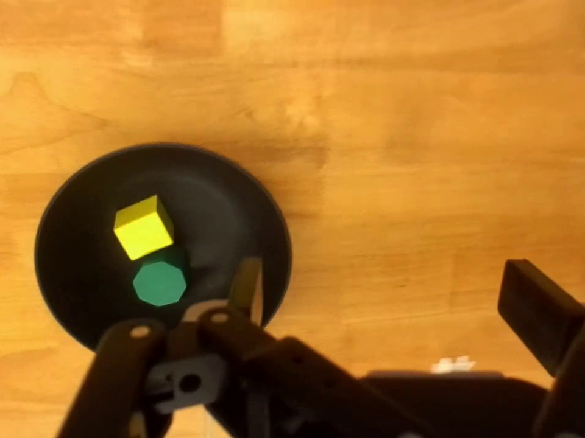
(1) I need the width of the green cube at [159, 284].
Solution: Around 36 mm.
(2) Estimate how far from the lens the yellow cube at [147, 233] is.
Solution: Around 322 mm.
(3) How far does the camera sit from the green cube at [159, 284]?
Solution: Around 344 mm.
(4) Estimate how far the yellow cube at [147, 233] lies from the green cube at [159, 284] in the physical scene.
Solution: Around 45 mm.
